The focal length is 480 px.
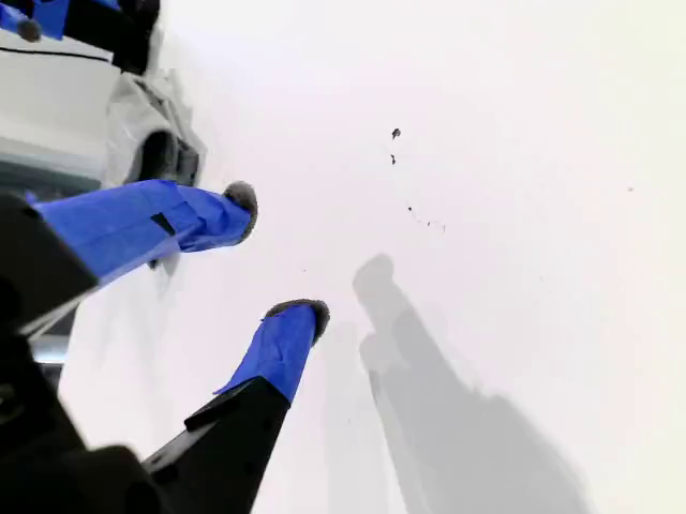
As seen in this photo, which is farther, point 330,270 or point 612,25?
point 330,270

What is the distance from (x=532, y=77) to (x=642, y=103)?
27mm

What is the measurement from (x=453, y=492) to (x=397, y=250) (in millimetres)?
65

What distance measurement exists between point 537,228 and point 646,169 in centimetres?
2.4

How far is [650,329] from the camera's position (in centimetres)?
8.7

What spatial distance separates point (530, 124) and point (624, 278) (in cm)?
4.1

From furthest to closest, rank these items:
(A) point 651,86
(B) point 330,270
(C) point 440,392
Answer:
(B) point 330,270 > (C) point 440,392 > (A) point 651,86

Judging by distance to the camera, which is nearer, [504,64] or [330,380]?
[504,64]

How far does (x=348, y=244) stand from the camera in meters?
0.164

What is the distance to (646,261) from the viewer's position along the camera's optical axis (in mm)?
89

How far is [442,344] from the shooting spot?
4.95 inches

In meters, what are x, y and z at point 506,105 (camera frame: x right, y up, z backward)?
(0.038, 0.036, -0.117)

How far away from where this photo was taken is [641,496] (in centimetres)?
8.6

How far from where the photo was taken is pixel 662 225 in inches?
3.44

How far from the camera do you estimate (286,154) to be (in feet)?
0.676

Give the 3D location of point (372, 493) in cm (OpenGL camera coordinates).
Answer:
(0.7, -6.9, -14.2)

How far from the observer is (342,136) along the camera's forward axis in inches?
6.77

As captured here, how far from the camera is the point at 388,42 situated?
15.6 cm

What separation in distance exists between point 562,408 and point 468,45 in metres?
0.092

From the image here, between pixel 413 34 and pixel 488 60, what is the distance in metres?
0.034

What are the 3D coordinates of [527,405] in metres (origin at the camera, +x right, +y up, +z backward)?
(0.039, -0.032, -0.105)

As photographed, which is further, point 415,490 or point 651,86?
point 415,490

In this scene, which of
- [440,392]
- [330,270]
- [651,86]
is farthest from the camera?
[330,270]
